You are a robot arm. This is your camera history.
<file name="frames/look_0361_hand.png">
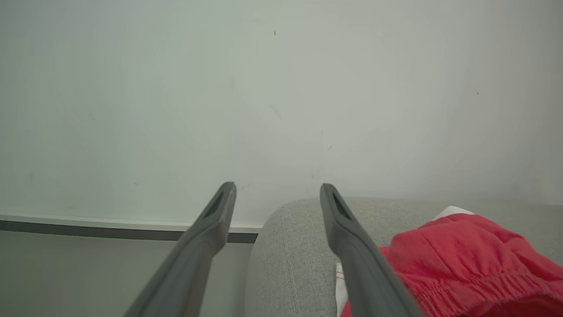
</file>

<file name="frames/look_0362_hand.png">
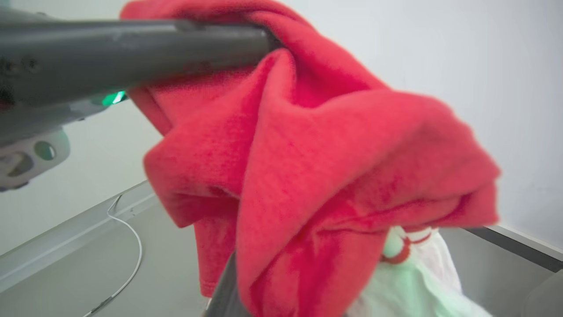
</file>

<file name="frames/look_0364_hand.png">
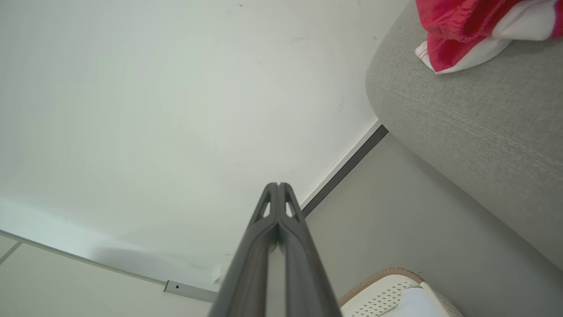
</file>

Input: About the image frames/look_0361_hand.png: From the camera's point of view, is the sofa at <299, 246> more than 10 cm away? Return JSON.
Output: {"value": true}
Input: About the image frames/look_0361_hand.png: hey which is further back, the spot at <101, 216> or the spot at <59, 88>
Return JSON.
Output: {"value": "spot at <101, 216>"}
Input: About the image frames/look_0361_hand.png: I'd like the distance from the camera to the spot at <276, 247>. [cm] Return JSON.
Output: {"value_cm": 29}
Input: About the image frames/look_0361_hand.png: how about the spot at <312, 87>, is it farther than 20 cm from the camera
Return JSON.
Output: {"value": true}
